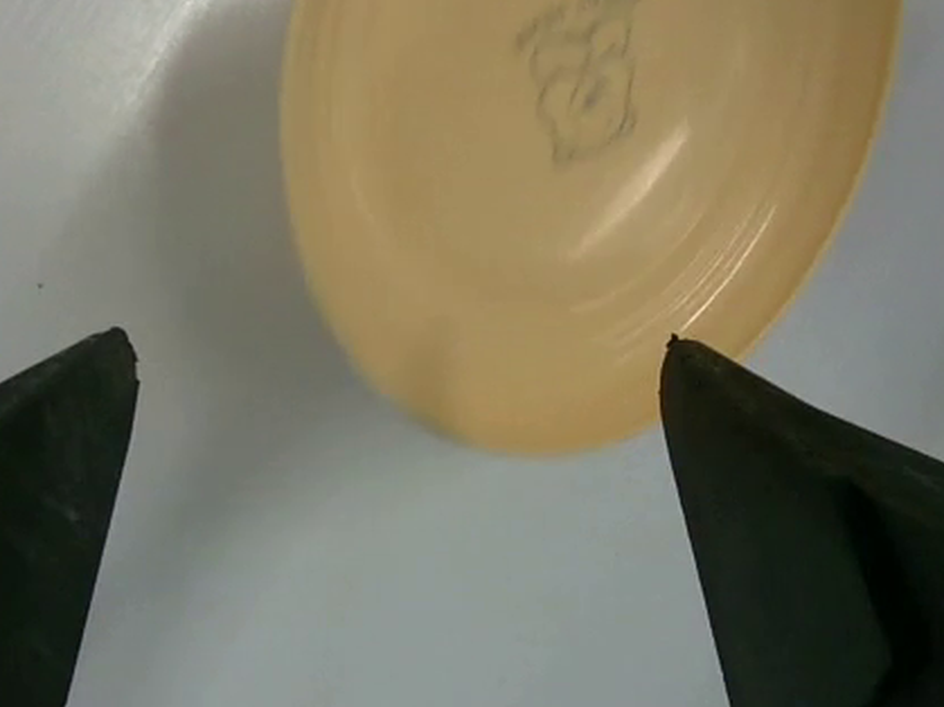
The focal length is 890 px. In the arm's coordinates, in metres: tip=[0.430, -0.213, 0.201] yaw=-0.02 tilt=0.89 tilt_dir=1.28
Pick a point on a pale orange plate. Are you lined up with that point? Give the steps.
Pale orange plate: at (598, 3)
Where the gripper would land if it went straight down: (342, 328)
Error right in the image ~ 0.069 m
Error up in the image ~ 0.079 m
Image right, in the arm's axes = (cos(yaw), sin(yaw)) = (cos(-0.02), sin(-0.02)) = (1.000, -0.020)
Image up, in the arm's axes = (-sin(yaw), cos(yaw)) = (0.020, 1.000)
Move = error right * image right + error up * image up = 0.069 * (1.000, -0.020) + 0.079 * (0.020, 1.000) = (0.071, 0.078) m
Target = tip + move = (0.430, -0.213) + (0.071, 0.078) = (0.501, -0.135) m
Length of the move = sqrt(0.071**2 + 0.078**2) = 0.105 m
Lined up (within 0.02 m)? 0.105 >= 0.02, so no
